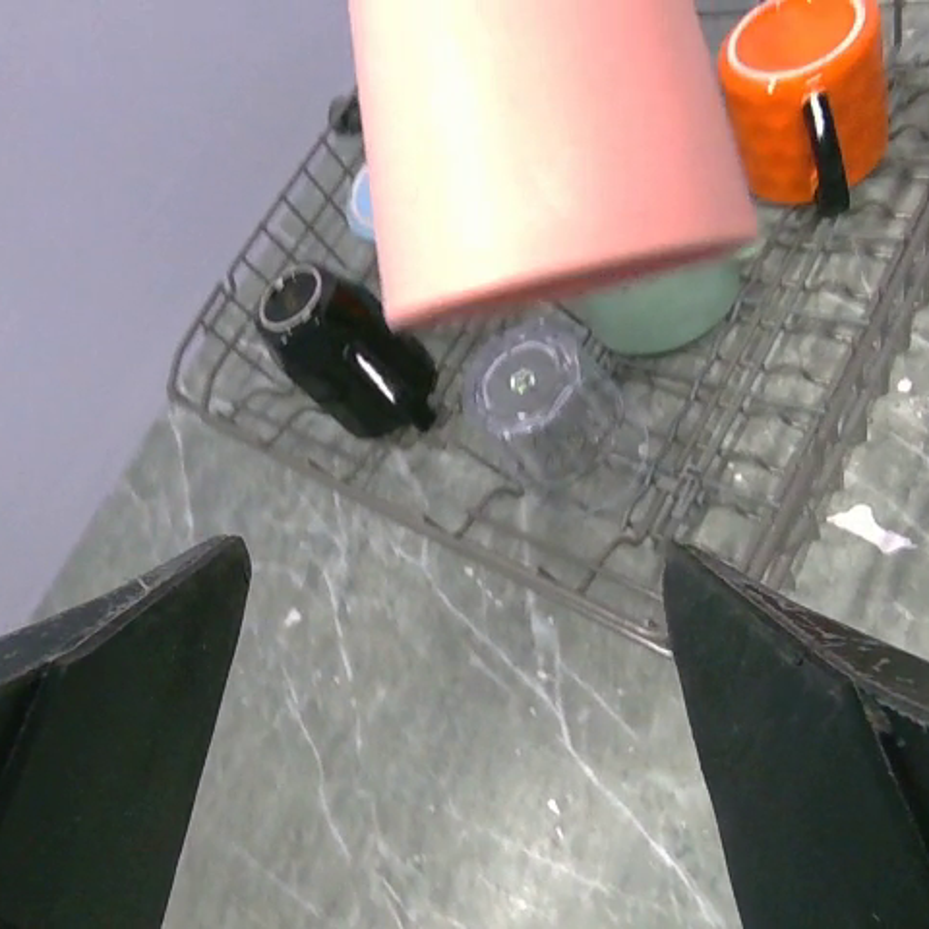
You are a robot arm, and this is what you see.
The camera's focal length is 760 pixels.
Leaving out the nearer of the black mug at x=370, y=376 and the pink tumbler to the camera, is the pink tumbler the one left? no
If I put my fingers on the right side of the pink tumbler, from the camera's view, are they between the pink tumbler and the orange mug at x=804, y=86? yes
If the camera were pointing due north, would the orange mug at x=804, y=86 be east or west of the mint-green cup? east
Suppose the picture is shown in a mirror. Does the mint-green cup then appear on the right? no
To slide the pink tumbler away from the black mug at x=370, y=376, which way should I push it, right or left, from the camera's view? right
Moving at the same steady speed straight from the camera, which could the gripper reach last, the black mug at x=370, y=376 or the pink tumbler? the black mug
